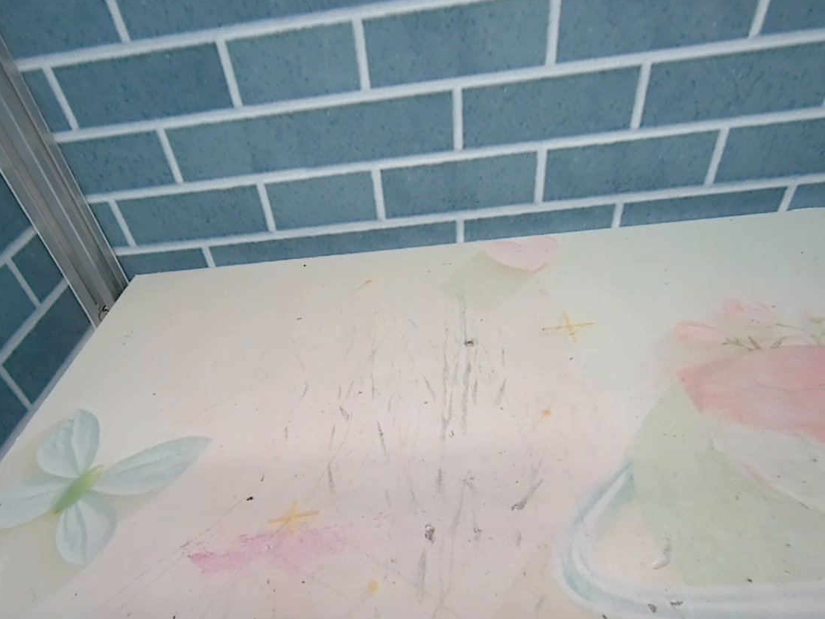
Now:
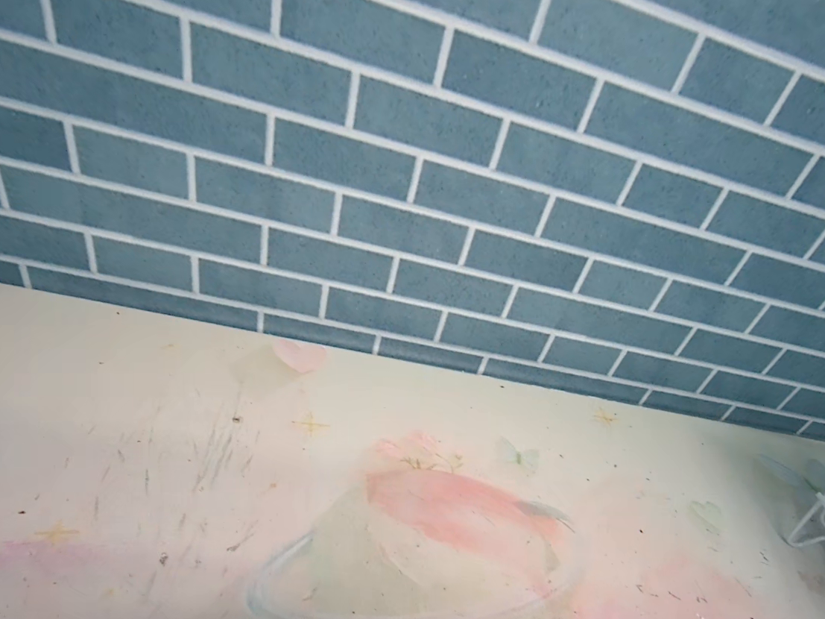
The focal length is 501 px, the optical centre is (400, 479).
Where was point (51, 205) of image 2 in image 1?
[220, 161]
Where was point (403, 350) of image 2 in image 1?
[657, 213]
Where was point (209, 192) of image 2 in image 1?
[385, 68]
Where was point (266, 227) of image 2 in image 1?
[458, 90]
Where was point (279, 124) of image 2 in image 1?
out of view
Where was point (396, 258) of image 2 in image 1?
[645, 66]
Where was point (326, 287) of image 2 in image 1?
[543, 152]
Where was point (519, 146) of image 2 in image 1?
out of view
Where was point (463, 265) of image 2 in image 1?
[758, 34]
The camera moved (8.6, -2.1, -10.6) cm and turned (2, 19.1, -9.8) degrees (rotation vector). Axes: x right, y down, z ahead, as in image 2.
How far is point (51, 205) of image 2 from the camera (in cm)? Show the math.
In image 1: (220, 161)
Lens distortion: small, but non-square pixels can throw off triangulation
Depth ≈ 43.7 cm
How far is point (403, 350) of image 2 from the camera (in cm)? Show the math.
In image 1: (657, 213)
Lens distortion: small, but non-square pixels can throw off triangulation
Depth ≈ 55.7 cm
